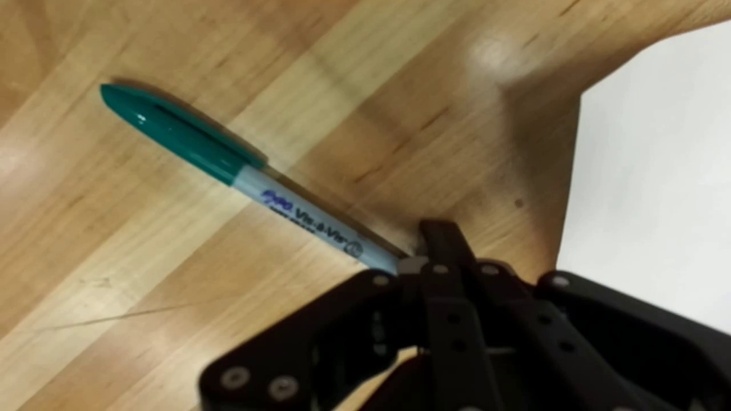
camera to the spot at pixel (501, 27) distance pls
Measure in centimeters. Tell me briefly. 14.3 centimeters, roughly.
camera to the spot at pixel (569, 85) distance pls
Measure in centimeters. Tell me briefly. 15.0 centimeters, roughly.
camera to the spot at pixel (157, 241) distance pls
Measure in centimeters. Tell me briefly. 16.6 centimeters, roughly.
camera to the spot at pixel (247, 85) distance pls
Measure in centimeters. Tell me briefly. 14.7 centimeters, roughly.
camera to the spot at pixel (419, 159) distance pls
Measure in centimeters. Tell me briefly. 15.8 centimeters, roughly.
